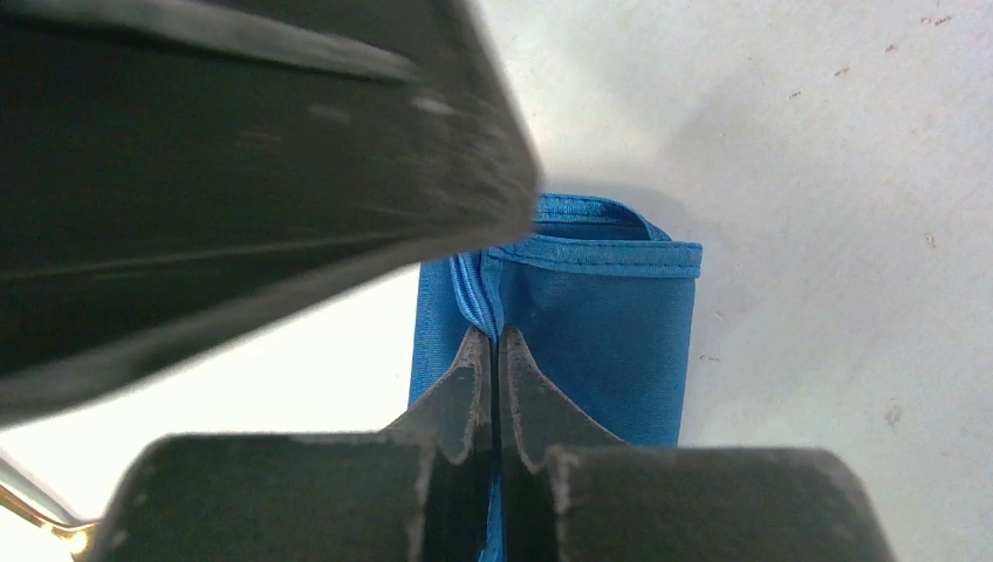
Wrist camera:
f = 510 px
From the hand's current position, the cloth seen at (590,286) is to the right.
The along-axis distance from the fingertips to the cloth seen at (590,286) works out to 0.3 inches.
